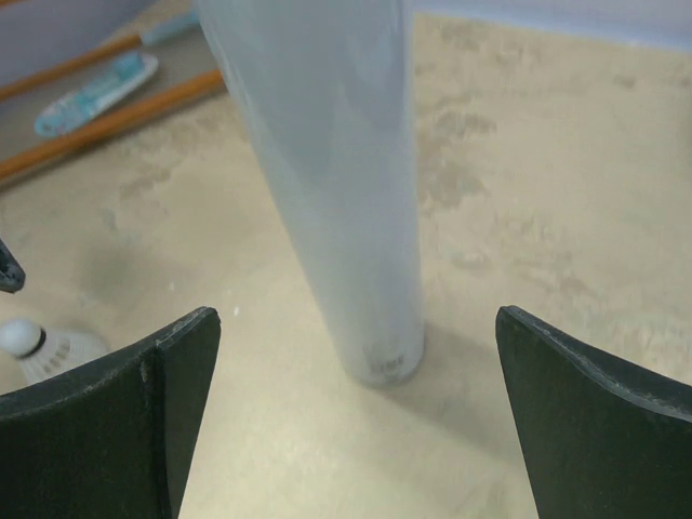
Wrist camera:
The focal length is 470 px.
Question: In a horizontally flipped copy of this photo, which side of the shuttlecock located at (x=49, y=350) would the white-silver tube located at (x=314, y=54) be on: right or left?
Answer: left

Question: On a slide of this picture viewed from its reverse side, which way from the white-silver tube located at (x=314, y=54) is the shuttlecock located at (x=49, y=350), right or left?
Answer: right

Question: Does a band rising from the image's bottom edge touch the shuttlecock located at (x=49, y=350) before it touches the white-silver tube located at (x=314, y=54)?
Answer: yes

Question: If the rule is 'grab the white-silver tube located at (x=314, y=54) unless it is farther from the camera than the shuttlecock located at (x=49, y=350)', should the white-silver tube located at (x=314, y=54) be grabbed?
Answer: yes

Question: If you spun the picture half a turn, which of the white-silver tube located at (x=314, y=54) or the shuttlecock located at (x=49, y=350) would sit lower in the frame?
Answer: the white-silver tube

